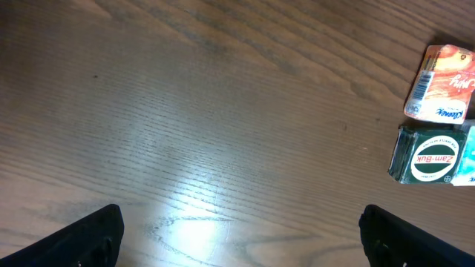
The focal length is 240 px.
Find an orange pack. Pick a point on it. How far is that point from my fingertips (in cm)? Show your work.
Where the fingertips would meet: pixel (237, 219), depth ≈ 9.5 cm
Orange pack: pixel (444, 84), depth ≈ 23.5 cm
Ahead = object depth - fingertip depth = 23.5 - 9.5 = 14.0 cm
Right of the fingertips ≈ 20.2 cm
Down from the fingertips ≈ -8.2 cm
Total distance = √(ahead² + right² + down²) = √(14.0² + 20.2² + (-8.2)²) = 25.9 cm
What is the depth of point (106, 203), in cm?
27.1
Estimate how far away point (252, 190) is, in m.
0.283
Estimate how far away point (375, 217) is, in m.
0.086
